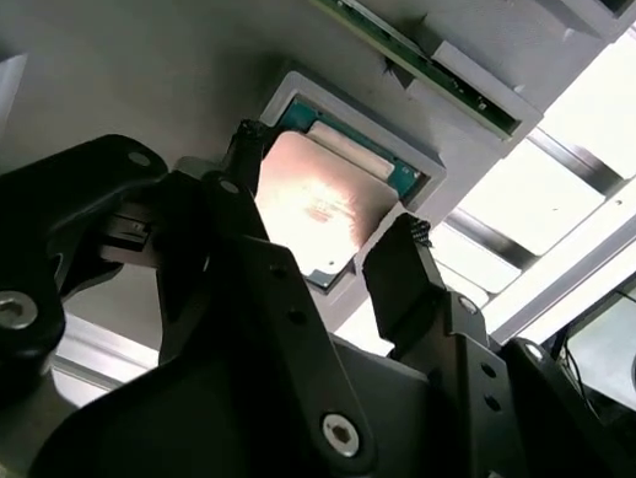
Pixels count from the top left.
(1) Depth to the spot at 323,284, please. I need it in cm. Answer in JSON.
Solution: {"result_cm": 17.3}
(2) Depth to the spot at 345,193, please. I need it in cm. Answer in JSON.
Solution: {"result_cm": 15.0}
(3) Depth to the spot at 79,215, please. I need it in cm. Answer in JSON.
Solution: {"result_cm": 8.3}
(4) Depth to the spot at 436,162, please. I need it in cm. Answer in JSON.
Solution: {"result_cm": 15.0}
(5) Depth to the spot at 625,391, please. I need it in cm. Answer in JSON.
Solution: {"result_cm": 134.4}
